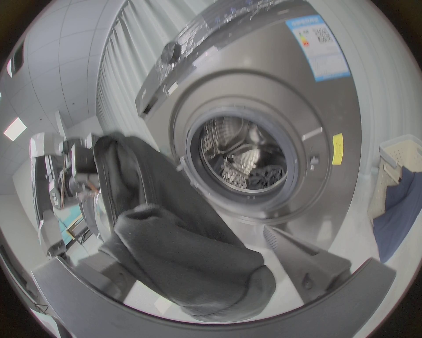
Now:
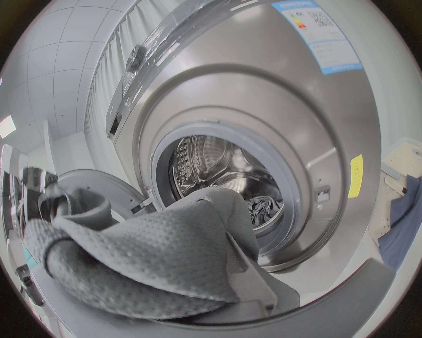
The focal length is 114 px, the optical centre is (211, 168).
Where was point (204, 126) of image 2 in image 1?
[233, 110]
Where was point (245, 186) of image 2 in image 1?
[259, 158]
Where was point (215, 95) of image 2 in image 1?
[241, 89]
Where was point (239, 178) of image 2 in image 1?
[254, 150]
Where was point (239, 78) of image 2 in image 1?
[257, 78]
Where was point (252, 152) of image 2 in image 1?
[266, 128]
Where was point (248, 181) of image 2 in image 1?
[262, 153]
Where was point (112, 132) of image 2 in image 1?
[146, 112]
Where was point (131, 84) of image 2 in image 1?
[169, 74]
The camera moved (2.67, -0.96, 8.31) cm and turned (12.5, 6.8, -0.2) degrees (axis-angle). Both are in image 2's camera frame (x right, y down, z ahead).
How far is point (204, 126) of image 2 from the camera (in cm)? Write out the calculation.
Same point in image 1: (233, 110)
Lens distortion: too large to triangulate
Depth by eye ≈ 15.0 cm
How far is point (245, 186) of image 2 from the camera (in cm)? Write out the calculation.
Same point in image 1: (259, 158)
Lens distortion: small
Without the rotation = (259, 158) rotated by (-12.5, -6.8, 0.2) degrees = (244, 183)
Disparity in y = 183 - 186 = -3 px, too small to triangulate
Depth by eye ≈ 53.0 cm
